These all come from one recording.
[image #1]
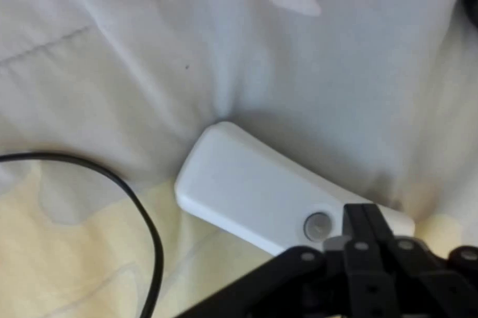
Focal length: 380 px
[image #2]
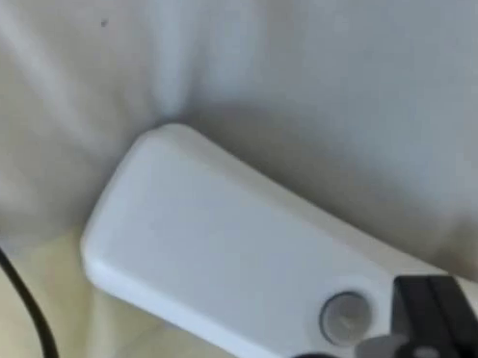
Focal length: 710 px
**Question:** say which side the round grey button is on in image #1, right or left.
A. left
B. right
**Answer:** B

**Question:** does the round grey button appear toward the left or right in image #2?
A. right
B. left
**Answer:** A

